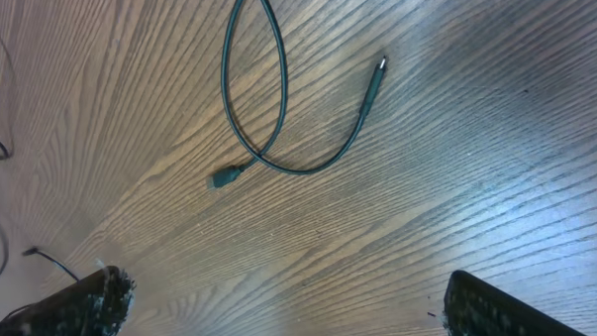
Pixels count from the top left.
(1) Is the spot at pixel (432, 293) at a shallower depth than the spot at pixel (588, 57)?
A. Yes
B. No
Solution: B
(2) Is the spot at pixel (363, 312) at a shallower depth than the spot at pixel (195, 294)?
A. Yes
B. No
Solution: A
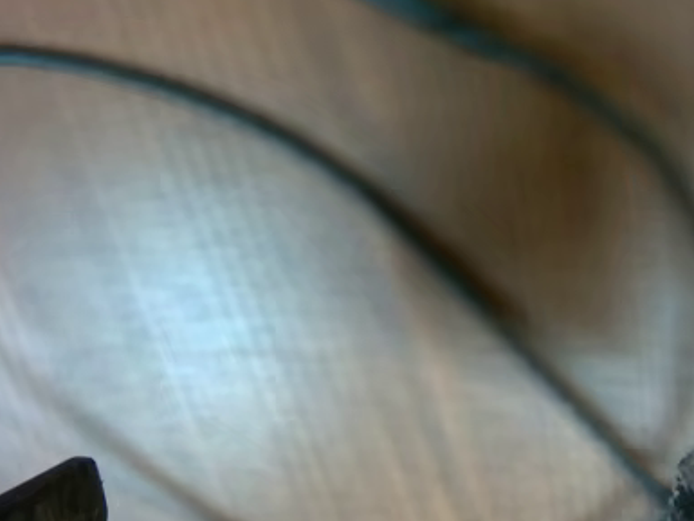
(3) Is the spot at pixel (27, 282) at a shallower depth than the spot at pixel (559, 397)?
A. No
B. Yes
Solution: A
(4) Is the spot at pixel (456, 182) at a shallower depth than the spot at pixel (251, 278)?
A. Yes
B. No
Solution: A
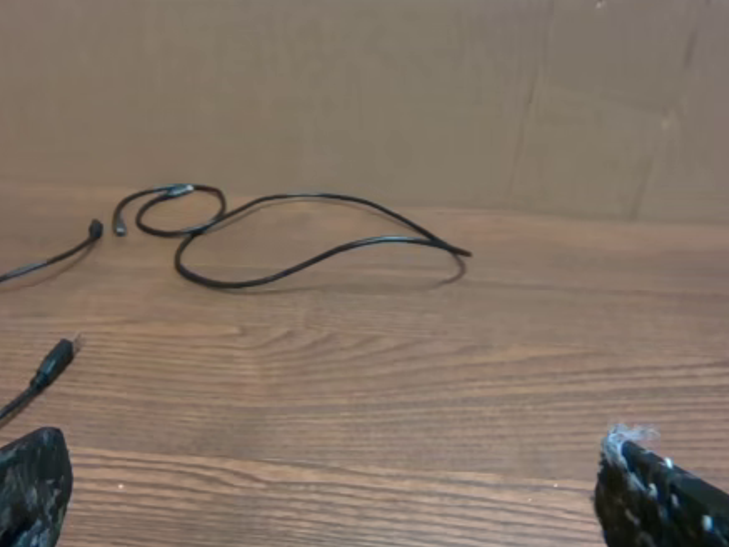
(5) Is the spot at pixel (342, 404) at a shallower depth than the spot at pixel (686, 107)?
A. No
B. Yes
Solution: B
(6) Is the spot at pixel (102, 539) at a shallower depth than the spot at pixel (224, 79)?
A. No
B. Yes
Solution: B
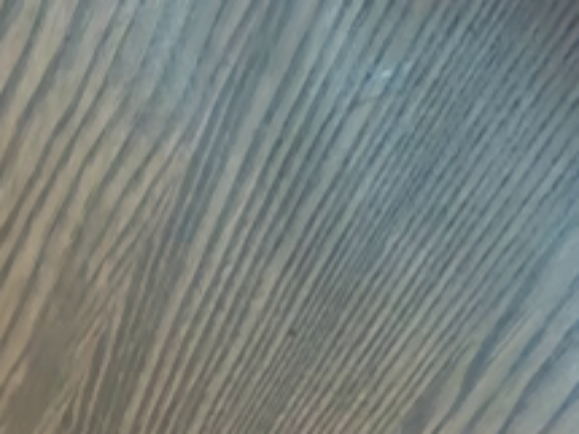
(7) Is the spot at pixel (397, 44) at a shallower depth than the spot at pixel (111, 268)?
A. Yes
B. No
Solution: A
